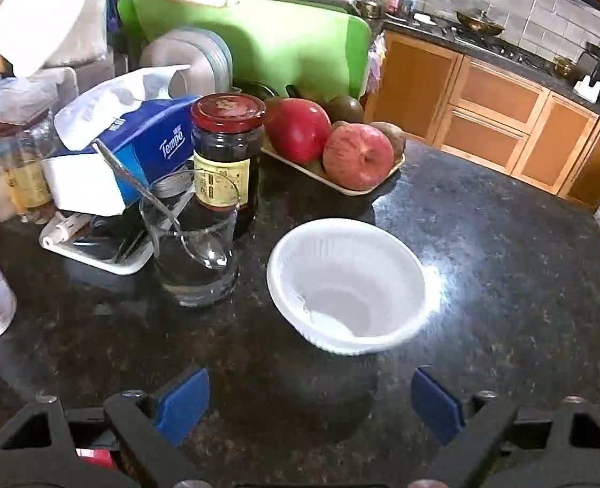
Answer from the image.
1. At which pixel can you see a tissue pack, and how far away, in centimeters?
x=137, y=144, 33.3 centimetres
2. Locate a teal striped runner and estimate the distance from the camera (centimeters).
I can't find the teal striped runner in this picture.
3. Give a pixel on the fruit tray, and its distance along the optical axis in centimeters.
x=335, y=144, 44.4 centimetres
4. Point to a red-lidded jar, then give the depth in centimeters.
x=228, y=150, 33.7 centimetres
